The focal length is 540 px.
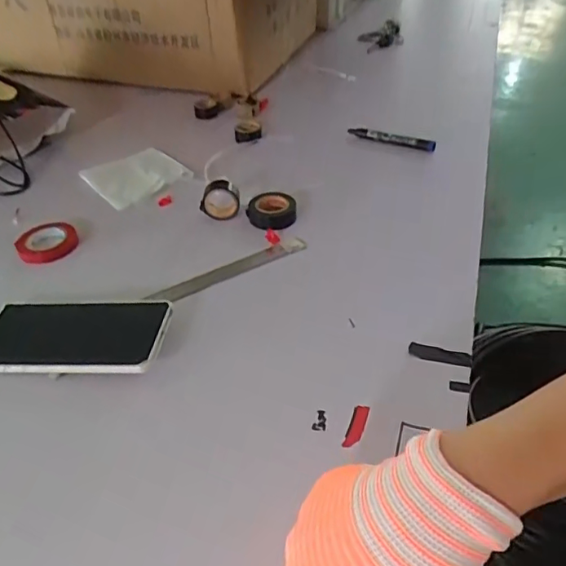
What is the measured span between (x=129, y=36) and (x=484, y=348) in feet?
3.04

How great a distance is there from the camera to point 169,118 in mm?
829

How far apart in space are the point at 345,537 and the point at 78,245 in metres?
0.46

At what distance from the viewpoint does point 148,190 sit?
25.70 inches

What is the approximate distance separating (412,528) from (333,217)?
63.3cm

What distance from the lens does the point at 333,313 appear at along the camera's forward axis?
3.106 ft

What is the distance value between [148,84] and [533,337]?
36.84 inches

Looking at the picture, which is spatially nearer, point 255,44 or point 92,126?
point 92,126

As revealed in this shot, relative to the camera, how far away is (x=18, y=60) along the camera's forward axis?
1008 millimetres

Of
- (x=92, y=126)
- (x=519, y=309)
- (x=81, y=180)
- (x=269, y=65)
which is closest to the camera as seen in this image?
(x=81, y=180)

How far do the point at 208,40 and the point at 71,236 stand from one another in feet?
1.38

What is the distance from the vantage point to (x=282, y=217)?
1.879 ft

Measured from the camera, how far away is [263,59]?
42.25 inches

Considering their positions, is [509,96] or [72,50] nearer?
[72,50]

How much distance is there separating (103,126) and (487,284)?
3.552 feet

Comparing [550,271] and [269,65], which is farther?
[550,271]

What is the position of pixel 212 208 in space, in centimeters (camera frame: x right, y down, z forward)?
(-7.8, -8.3, 59.7)

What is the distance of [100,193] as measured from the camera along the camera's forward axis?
669 millimetres

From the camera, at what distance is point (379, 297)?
93.1 centimetres

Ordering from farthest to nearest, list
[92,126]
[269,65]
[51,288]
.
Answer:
[269,65], [92,126], [51,288]

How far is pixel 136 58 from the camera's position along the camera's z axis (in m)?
0.93

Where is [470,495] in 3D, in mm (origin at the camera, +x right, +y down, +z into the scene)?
(77, 87, 221)

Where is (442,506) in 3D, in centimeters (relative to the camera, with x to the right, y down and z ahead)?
(6.6, 9.2, 22.1)
